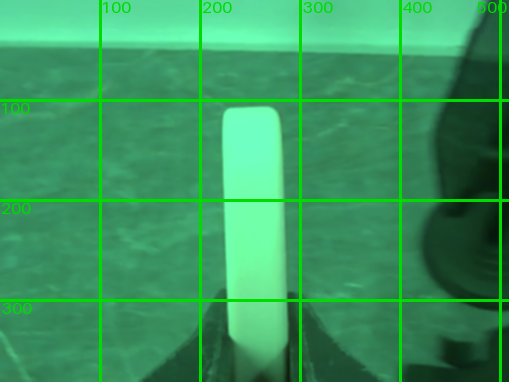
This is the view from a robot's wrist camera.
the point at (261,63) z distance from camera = 60.6 cm
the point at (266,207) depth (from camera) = 10.3 cm
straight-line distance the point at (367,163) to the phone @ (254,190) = 40.9 cm
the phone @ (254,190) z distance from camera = 10.3 cm
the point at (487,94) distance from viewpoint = 27.0 cm
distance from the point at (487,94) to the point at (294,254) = 22.5 cm
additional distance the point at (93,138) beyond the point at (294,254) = 12.4 cm
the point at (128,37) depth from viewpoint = 67.1 cm
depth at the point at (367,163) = 49.8 cm
